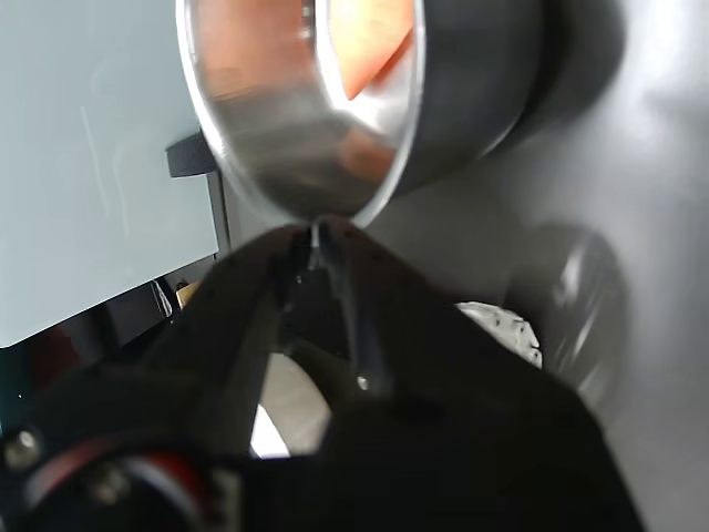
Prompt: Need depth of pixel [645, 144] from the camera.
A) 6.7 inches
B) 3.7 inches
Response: A

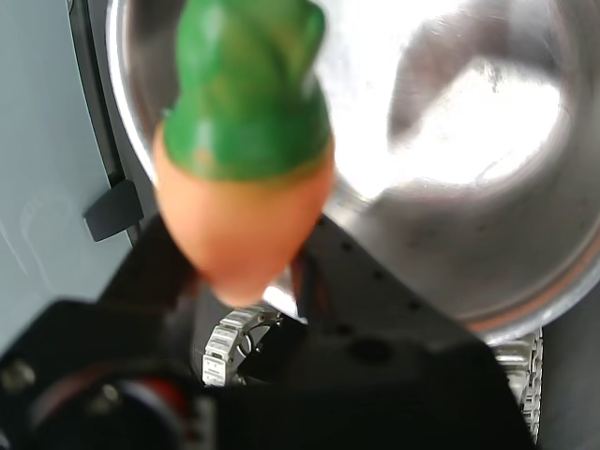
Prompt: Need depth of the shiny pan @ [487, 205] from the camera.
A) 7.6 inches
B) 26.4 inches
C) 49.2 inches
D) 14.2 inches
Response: A

